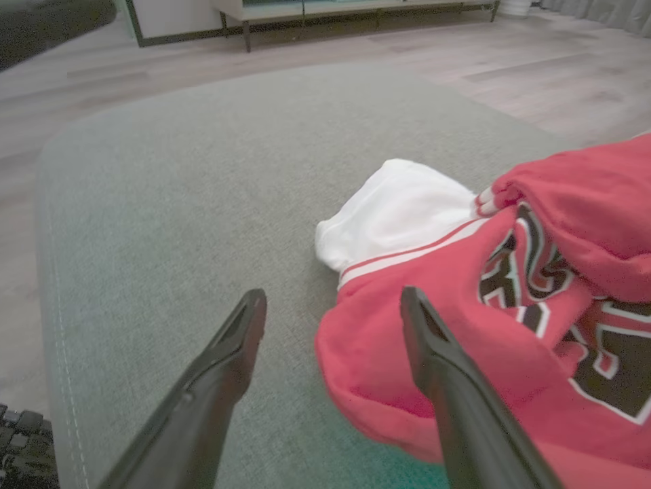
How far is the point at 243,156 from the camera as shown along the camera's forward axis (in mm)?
290

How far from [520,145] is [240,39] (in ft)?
6.70

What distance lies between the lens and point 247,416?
14.2 centimetres

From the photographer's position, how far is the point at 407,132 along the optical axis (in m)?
0.32

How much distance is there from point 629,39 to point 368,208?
3.51m

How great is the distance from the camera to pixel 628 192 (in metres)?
0.13

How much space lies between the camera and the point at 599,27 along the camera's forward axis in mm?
2660

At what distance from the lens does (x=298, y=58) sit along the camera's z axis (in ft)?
5.65

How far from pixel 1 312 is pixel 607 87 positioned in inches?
94.27

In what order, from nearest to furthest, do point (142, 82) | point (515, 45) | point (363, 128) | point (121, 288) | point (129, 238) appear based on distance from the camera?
point (121, 288) < point (129, 238) < point (363, 128) < point (142, 82) < point (515, 45)

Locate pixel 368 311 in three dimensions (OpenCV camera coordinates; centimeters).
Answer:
(1.7, 2.7, 13.0)

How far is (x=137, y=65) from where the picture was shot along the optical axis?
5.347ft

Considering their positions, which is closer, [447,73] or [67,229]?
[67,229]

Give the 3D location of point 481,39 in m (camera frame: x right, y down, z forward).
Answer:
(0.972, -1.271, 2.132)

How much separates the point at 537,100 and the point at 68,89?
6.537ft

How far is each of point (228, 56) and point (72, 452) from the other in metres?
1.91

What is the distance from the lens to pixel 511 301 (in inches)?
5.24

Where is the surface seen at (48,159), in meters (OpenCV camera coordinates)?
(-0.284, -0.088, 0.343)

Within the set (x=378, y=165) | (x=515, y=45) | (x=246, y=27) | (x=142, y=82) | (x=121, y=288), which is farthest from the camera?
(x=515, y=45)

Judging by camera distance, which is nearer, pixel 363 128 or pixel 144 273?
pixel 144 273

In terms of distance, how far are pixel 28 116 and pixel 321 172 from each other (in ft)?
5.12

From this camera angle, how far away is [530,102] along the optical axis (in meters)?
1.43

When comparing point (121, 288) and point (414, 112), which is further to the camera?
point (414, 112)
